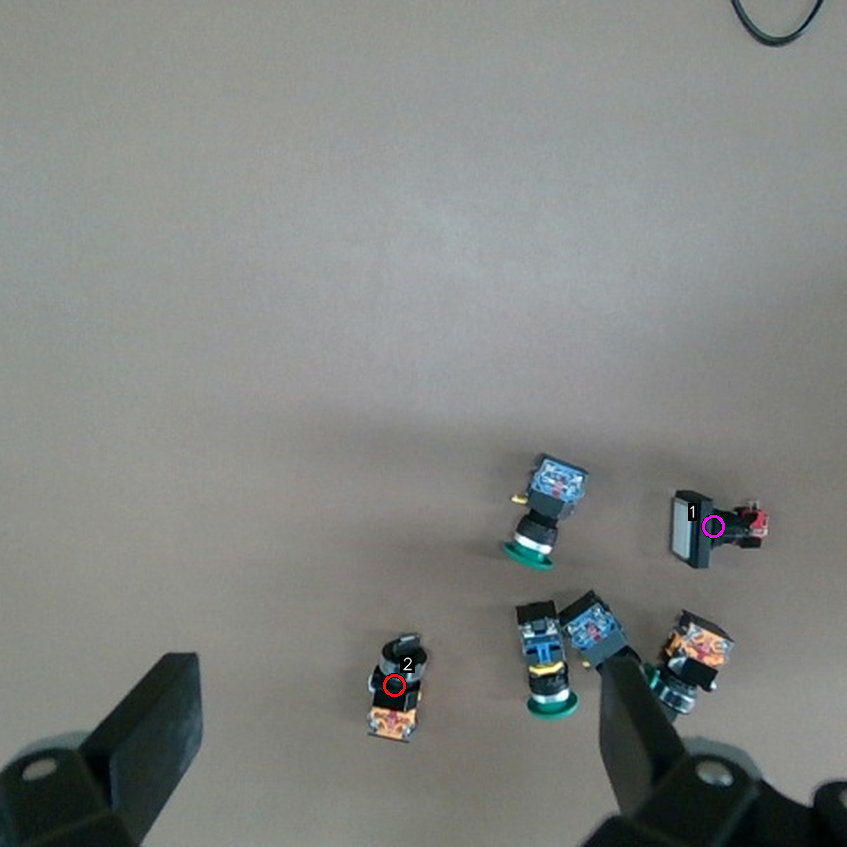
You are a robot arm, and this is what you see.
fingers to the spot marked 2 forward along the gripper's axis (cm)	33
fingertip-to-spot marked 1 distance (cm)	38
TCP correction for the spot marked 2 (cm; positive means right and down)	-3, 17
